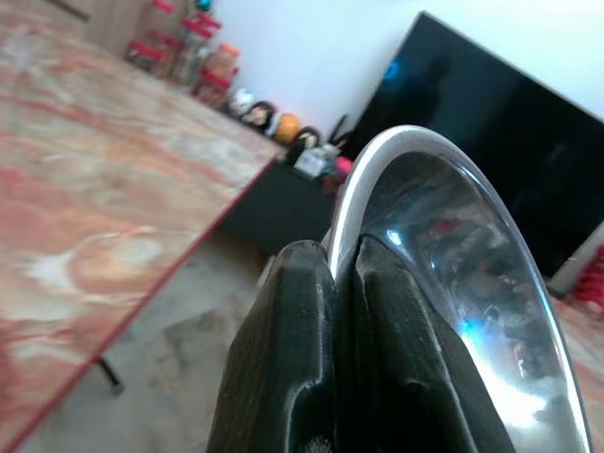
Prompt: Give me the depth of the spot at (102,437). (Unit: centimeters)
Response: Looks like 87.3 centimeters.

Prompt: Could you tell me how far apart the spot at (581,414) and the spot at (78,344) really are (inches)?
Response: Roughly 10.6 inches in a straight line.

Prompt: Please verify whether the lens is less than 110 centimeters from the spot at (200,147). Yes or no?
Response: yes

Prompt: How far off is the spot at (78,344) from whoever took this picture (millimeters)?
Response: Maybe 238 millimeters.

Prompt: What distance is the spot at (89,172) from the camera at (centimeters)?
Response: Around 40.8 centimeters.

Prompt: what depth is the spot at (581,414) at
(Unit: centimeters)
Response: It's 18.2 centimeters away.

